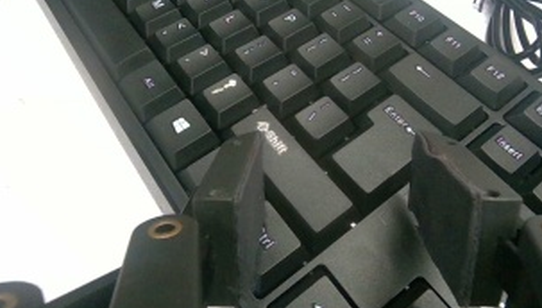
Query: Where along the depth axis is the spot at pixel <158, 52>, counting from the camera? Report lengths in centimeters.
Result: 15.5 centimeters.
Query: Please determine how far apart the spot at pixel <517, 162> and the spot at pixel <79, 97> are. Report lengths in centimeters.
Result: 16.5 centimeters.
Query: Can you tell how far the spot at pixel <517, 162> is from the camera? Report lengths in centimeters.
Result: 11.2 centimeters.
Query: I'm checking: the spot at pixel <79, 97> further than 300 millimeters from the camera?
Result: No.
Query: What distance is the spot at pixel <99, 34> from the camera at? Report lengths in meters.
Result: 0.160 meters.
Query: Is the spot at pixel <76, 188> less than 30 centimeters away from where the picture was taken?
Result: Yes.
